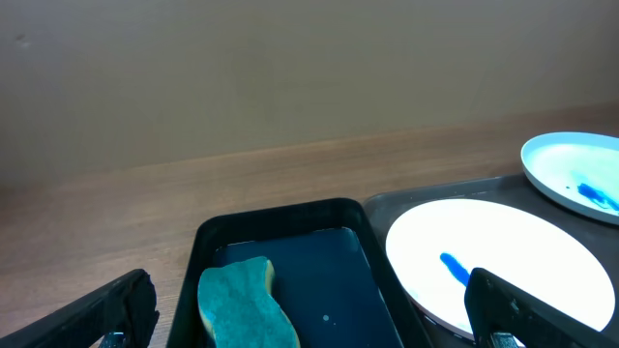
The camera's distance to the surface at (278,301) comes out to 11.7in.
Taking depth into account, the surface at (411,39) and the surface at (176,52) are 15.7in apart.
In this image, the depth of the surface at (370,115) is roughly 24.0in.
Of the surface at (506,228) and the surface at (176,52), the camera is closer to the surface at (506,228).
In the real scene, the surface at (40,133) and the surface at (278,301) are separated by 20.7in, point to point.
